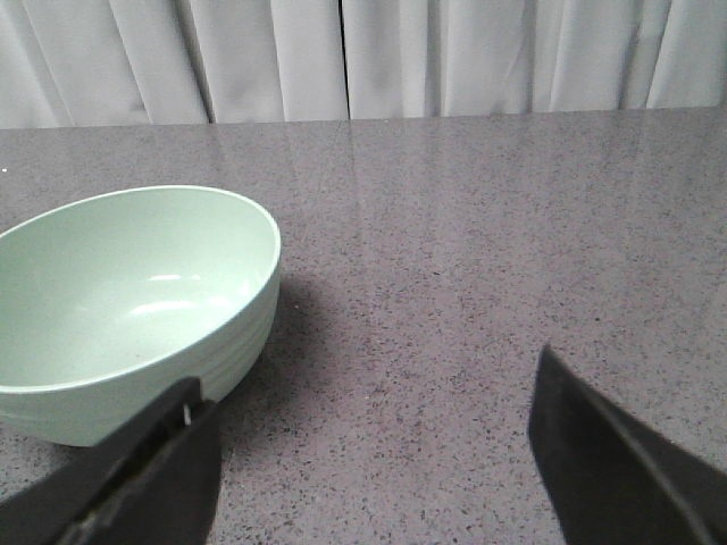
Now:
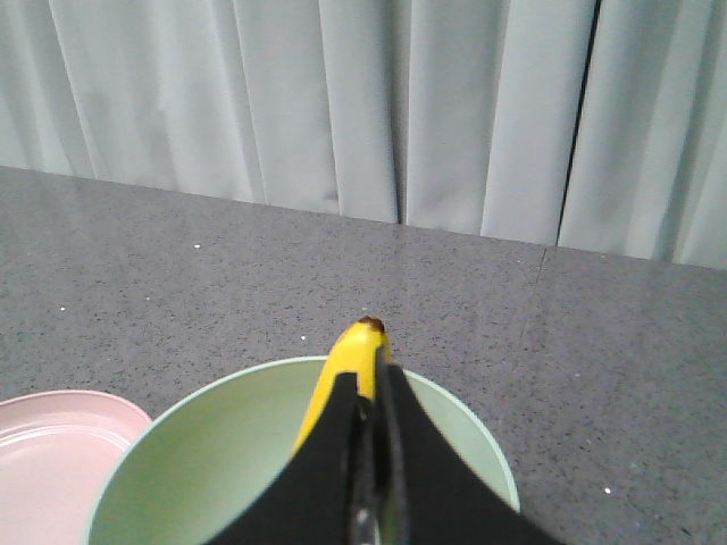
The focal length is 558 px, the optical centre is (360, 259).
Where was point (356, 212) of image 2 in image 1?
[166, 119]
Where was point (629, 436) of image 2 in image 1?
[399, 228]
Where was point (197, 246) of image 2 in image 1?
[4, 170]
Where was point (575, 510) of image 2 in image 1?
[358, 278]
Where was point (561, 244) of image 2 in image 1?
[353, 117]
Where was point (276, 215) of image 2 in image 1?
[85, 134]
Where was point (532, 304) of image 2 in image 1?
[328, 162]
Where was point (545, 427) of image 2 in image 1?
[337, 236]
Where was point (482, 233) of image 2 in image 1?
[286, 119]
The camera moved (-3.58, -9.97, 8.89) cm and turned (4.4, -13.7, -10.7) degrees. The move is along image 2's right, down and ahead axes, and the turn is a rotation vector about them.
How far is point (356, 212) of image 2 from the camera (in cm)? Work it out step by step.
Same point in image 1: (166, 119)
Lens distortion: small
Corrected for the turn = (166, 119) rotated by (-4.4, 13.7, 10.7) degrees = (331, 150)
Shift in y = 150 - 212 = -62 px
Pixels from centre = 150 - 259 = -109 px
Depth = (focal length × move down - pixels from centre × move ahead) / shift = (558 × (-9.97) - (-109) × 8.89) / (-62) = (-5563.26 - (-969.01)) / (-62) = -4594.25 / (-62) = 74.1 cm
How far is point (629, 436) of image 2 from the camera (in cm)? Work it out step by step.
Same point in image 1: (399, 228)
Lens distortion: small
Corrected for the turn = (399, 228) rotated by (-4.4, 13.7, 10.7) degrees = (539, 291)
Shift in y = 291 - 436 = -145 px
Pixels from centre = 291 - 259 = 32 px
Depth = (focal length × move down - pixels from centre × move ahead) / shift = (558 × (-9.97) - 32 × 8.89) / (-145) = (-5563.26 - 284.48) / (-145) = -5847.74 / (-145) = 40.3 cm
